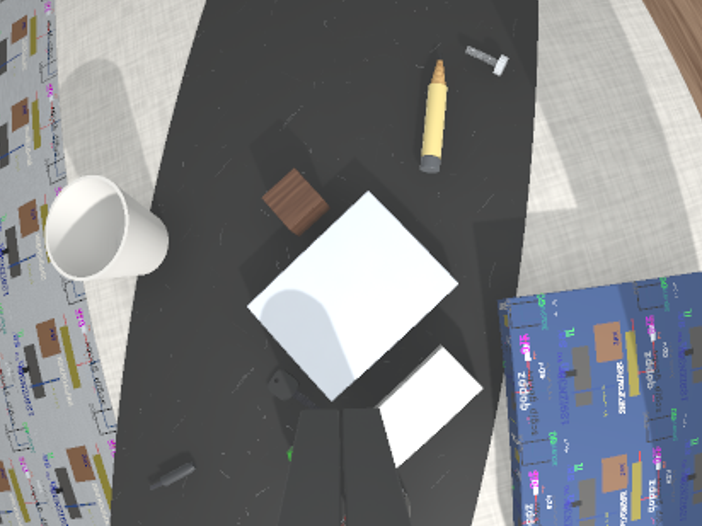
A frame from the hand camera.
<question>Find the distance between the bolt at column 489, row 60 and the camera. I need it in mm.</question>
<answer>428</answer>
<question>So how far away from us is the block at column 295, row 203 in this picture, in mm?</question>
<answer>410</answer>
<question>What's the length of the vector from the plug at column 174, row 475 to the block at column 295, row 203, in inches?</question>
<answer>10.7</answer>
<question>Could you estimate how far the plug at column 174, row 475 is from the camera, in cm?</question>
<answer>42.5</answer>
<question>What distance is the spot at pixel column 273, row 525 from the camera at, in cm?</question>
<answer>41.9</answer>
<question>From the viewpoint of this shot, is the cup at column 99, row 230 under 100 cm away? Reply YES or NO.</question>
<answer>YES.</answer>
